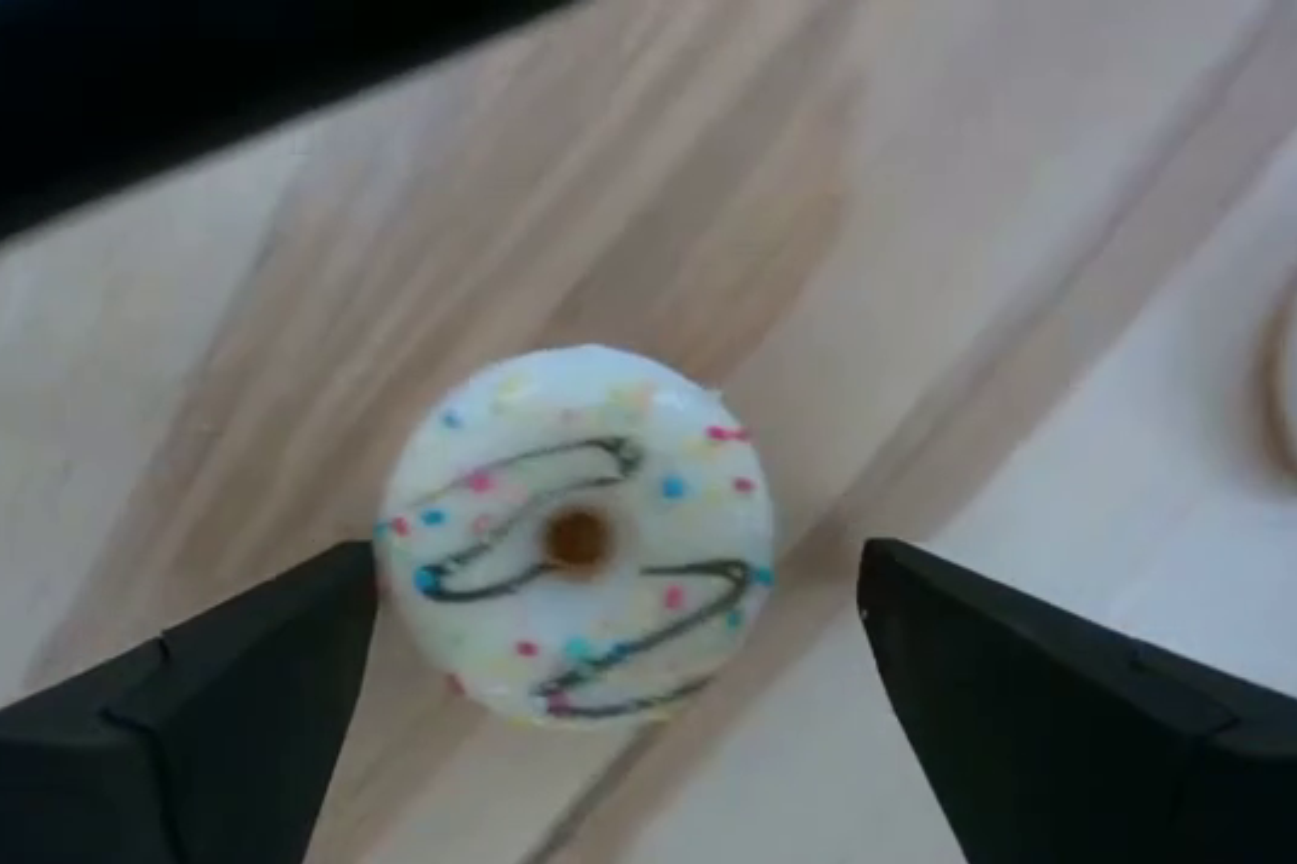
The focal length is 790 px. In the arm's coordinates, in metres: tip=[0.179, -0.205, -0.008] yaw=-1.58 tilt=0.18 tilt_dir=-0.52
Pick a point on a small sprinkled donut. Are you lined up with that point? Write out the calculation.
Small sprinkled donut: pixel (577, 533)
Where the gripper would land: (625, 581)
Gap right in the image ≈ -0.008 m
Gap up in the image ≈ 0.010 m
Image right, in the arm's axes = (cos(yaw), sin(yaw)) = (cos(-1.58), sin(-1.58)) = (-0.009, -1.000)
Image up, in the arm's axes = (-sin(yaw), cos(yaw)) = (1.000, -0.009)
Move = gap right · image right + gap up · image up = -0.008 · (-0.009, -1.000) + 0.010 · (1.000, -0.009) = (0.010, 0.008) m
Target = tip + move = (0.179, -0.205) + (0.010, 0.008) = (0.189, -0.197) m
Distance to move = √(0.010² + 0.008²) = 0.013 m
Lined up (within 0.02 m)? 0.013 < 0.02, so yes
